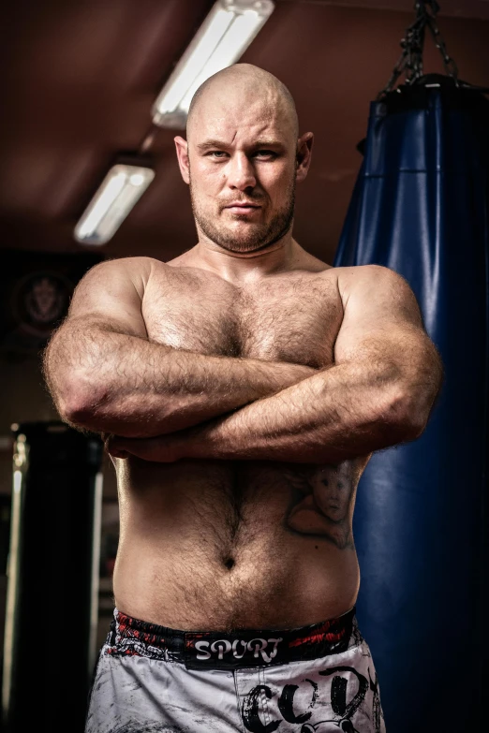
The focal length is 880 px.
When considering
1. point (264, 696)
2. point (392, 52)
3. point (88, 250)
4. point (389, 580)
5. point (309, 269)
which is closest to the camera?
point (264, 696)

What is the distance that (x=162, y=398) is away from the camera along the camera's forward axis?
1440 millimetres

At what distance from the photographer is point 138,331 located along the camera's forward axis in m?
1.59

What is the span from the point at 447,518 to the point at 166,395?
1059mm

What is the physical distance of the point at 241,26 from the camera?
306 centimetres

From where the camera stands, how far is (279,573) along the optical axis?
1.52 meters

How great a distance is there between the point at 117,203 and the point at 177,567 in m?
4.03

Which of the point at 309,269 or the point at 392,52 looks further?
the point at 392,52

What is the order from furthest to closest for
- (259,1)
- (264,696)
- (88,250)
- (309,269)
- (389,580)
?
1. (88,250)
2. (259,1)
3. (389,580)
4. (309,269)
5. (264,696)

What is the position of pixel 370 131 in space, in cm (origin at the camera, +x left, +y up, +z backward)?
(-35, 65, -243)

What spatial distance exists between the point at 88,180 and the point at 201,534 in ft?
12.9

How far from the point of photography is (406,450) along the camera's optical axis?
7.38 ft

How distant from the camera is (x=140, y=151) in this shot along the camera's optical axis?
4660 millimetres

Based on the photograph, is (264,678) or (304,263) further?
(304,263)

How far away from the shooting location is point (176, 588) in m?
1.51

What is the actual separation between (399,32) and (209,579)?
8.44 feet

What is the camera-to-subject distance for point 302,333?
1.66 meters

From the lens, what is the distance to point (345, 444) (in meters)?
1.47

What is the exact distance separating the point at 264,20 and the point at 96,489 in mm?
2506

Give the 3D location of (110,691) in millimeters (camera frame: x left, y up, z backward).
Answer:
(235, -569, -1543)

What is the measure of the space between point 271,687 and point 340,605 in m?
0.19

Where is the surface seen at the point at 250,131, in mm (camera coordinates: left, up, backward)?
(-12, 453, -1697)

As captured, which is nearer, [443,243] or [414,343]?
[414,343]
